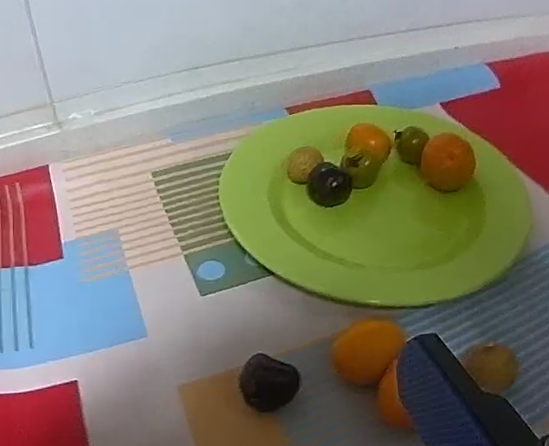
In this image, which is closer: the point at column 461, row 431 or the point at column 295, row 310? point at column 461, row 431
Along the viewing direction, how far away is the point at column 112, row 308? (in centimetres) Leave out the unit. 29.9
What's the camera depth reading for the point at column 488, row 92? (in centimetres) Leave out the unit. 49.1
distance from camera to the point at column 426, row 71? (in centimetres) Leave out the unit. 49.2
At what distance from the camera does the point at column 311, row 100 appear? (in centimetres) Leave out the unit. 45.6
How far is the point at column 112, row 308 to the point at column 461, row 431? (in centimetres) Leave out the unit. 24.9
Please tell me the depth of the point at column 299, row 55 as seen from the camera. (in centimetres) Leave out the unit. 44.4
